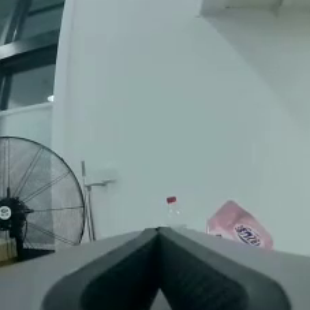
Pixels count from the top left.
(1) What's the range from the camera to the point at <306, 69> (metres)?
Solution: about 1.207 metres
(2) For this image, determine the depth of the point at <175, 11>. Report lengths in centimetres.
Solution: about 133.8 centimetres
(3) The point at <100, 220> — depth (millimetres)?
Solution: about 1148 millimetres
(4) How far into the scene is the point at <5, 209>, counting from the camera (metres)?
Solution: about 0.892 metres
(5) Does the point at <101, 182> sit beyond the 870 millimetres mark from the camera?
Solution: yes
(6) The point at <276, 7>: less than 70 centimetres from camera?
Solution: no
